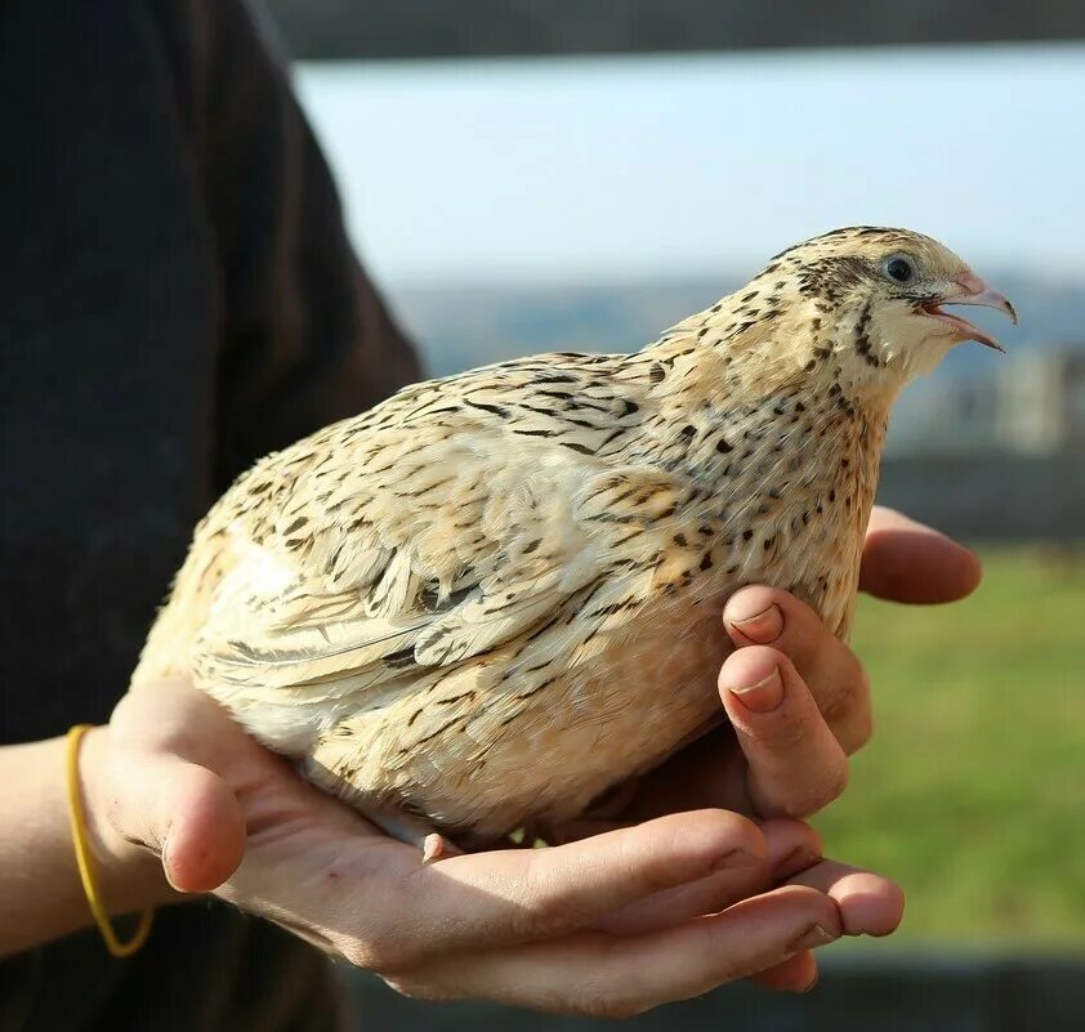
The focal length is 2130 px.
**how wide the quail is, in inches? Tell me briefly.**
Something like 3.5 inches.

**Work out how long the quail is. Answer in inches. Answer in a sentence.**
My estimate is 7.0 inches.

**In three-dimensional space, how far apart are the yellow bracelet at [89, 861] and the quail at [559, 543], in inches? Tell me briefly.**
About 5.0 inches apart.

